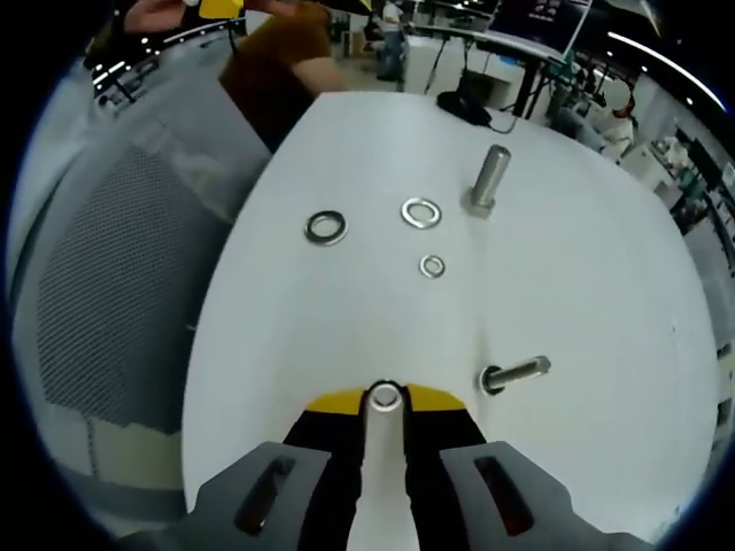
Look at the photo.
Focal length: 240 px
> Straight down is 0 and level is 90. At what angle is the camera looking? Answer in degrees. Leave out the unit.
30
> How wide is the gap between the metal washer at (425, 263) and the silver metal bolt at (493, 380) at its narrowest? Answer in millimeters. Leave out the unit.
74
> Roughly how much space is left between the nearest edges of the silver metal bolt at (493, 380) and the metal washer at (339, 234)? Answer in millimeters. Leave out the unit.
139
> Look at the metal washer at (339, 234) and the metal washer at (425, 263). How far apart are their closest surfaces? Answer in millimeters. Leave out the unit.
62
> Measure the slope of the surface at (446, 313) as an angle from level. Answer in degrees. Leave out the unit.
0
